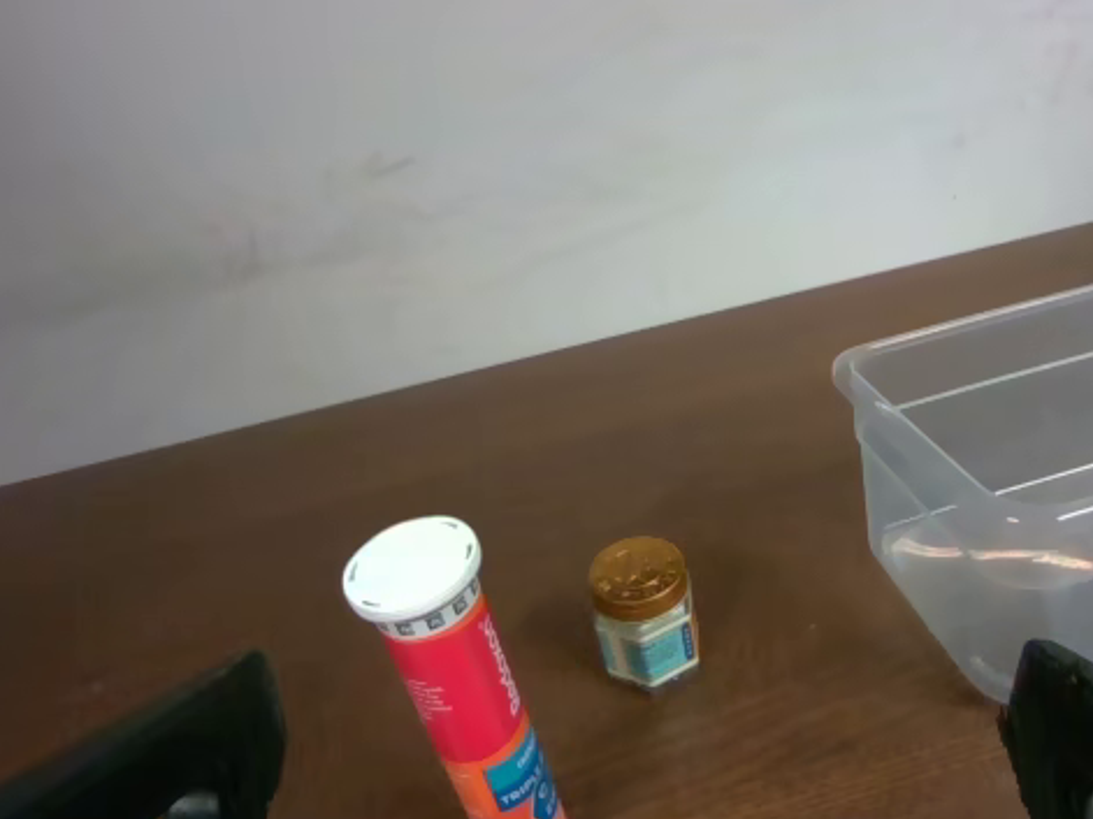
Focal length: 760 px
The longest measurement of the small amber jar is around 6.0 cm.
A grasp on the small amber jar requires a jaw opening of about 3.8 cm.
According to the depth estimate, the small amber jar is 29.2 cm from the camera.
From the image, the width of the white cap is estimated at 3.2 cm.
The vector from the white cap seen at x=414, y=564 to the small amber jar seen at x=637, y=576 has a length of 12.7 cm.
